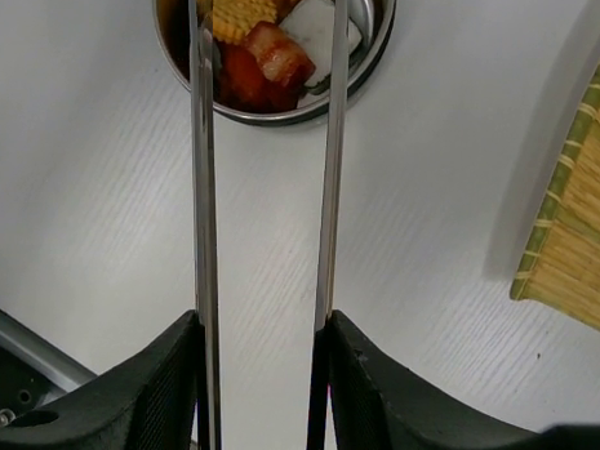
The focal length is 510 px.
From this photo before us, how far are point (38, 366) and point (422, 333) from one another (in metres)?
0.258

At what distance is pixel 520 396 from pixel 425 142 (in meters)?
0.161

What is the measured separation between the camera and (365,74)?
28.2 centimetres

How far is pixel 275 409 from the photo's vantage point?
0.321 metres

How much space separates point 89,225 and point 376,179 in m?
0.188

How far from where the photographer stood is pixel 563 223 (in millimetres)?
265

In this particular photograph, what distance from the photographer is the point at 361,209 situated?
0.306 meters

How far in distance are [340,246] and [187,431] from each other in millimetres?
209

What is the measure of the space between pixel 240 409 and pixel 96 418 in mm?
270

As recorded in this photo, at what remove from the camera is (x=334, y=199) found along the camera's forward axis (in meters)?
0.305

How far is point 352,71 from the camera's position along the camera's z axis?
0.280m

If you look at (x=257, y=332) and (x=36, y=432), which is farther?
(x=257, y=332)

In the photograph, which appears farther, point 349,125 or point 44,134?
point 44,134

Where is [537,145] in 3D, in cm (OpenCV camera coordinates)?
(13.3, -4.5, 29.1)

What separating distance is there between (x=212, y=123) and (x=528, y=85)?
7.21 inches

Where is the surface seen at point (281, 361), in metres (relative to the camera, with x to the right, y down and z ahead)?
(-0.012, 0.087, 0.318)

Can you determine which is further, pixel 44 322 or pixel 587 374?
pixel 44 322

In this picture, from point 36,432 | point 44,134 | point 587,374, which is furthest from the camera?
point 44,134

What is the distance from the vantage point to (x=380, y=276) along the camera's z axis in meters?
0.307

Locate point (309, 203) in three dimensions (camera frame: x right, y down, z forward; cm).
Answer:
(0.5, -1.3, 30.9)

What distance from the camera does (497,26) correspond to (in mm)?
290

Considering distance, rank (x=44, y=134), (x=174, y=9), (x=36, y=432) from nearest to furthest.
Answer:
(x=36, y=432), (x=174, y=9), (x=44, y=134)

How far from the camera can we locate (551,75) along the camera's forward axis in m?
0.288
